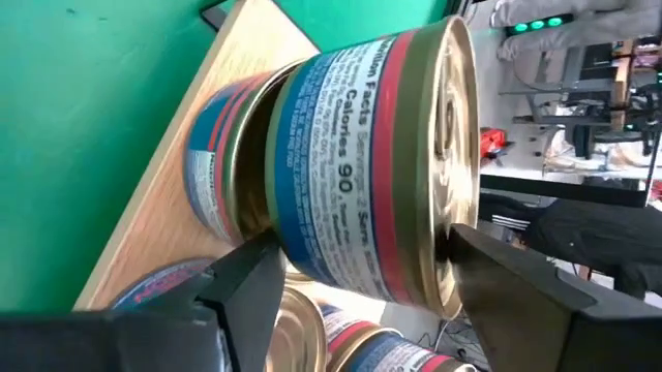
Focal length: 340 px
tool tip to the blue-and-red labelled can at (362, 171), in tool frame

0.1 inches left, 1.2 inches up and 0.7 inches back, gripper frame.

